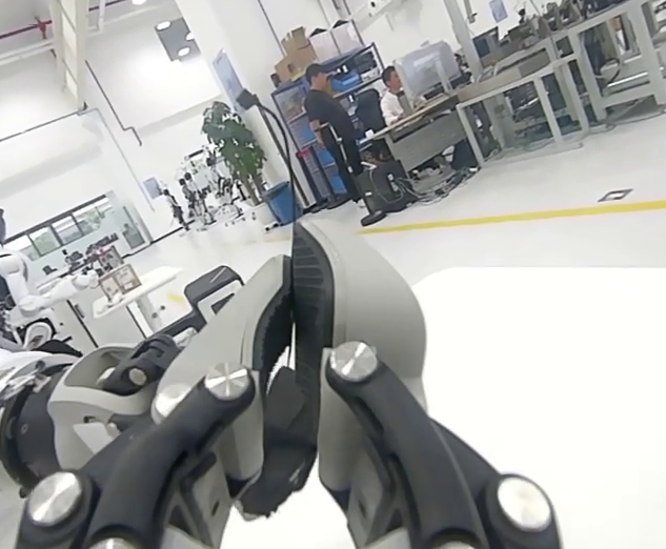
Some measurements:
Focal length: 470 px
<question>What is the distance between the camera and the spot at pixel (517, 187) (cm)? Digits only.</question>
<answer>343.5</answer>
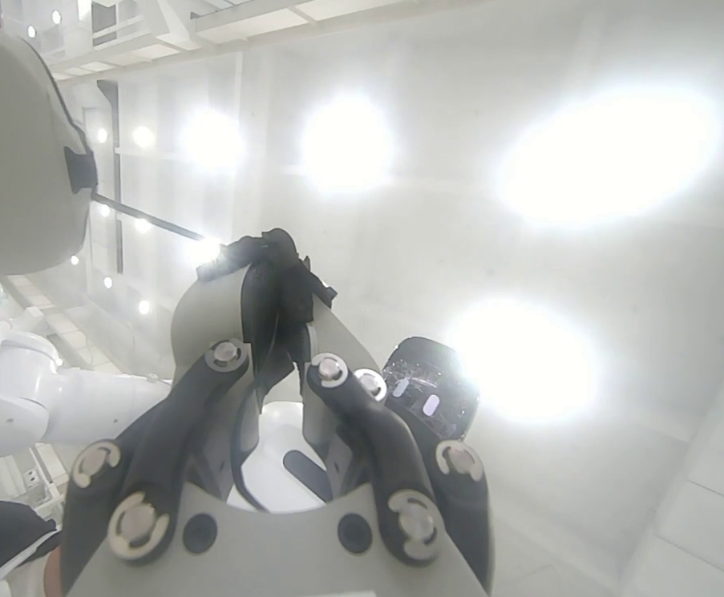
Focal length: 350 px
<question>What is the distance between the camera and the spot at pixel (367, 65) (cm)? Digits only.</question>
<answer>399.0</answer>
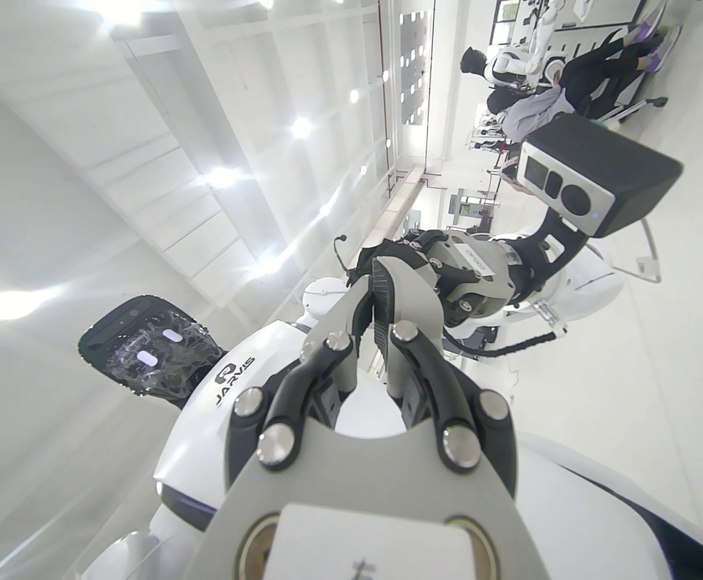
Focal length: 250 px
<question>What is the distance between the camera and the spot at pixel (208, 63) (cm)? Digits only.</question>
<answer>270.6</answer>
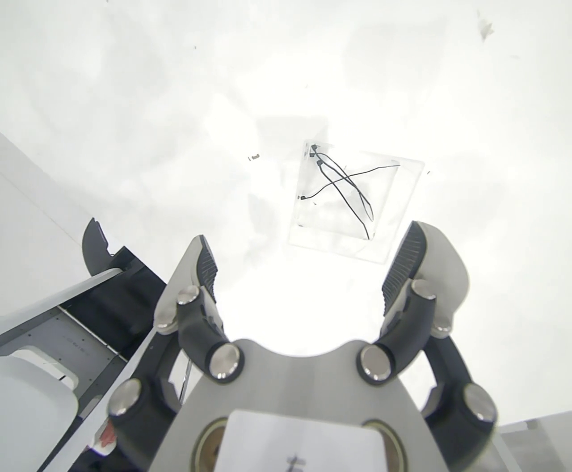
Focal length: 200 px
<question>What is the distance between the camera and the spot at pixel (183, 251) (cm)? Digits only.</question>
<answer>25.2</answer>
